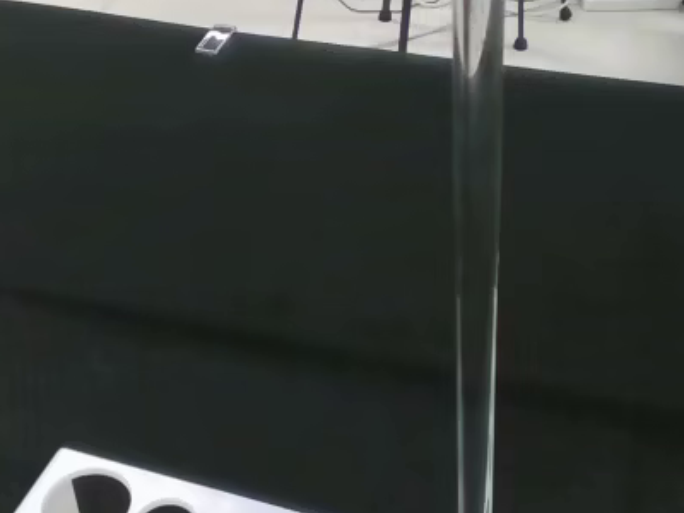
The distance from the camera to the surface at (508, 409) is 530 mm.
The distance from the camera to the surface at (650, 448) is 511 mm.
The distance from the camera to the surface at (577, 341) is 569 mm.
The distance from the camera to the surface at (320, 392) is 538 mm.
The distance from the camera to the surface at (358, 26) is 2420 mm.
